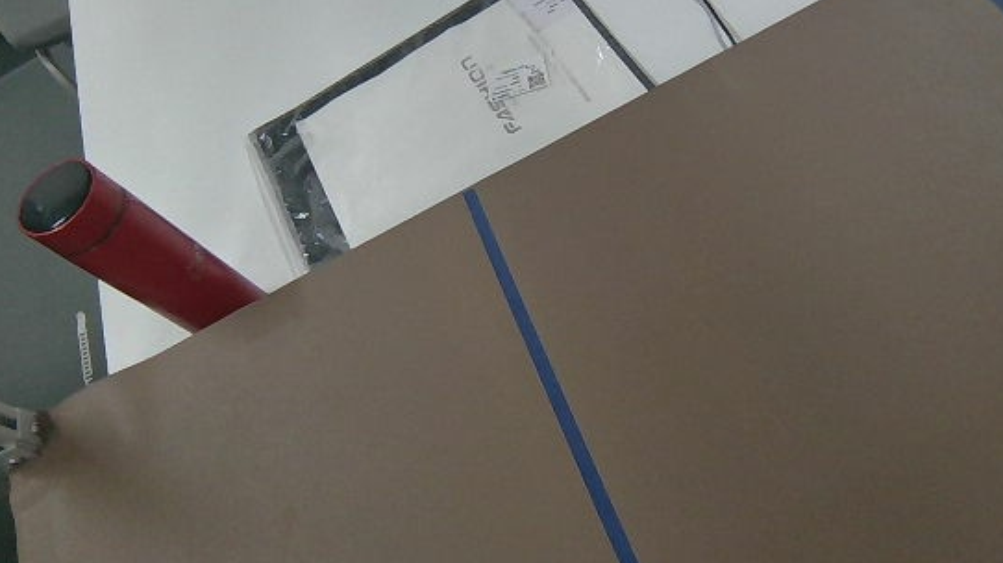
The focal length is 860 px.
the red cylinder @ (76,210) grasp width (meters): 0.057
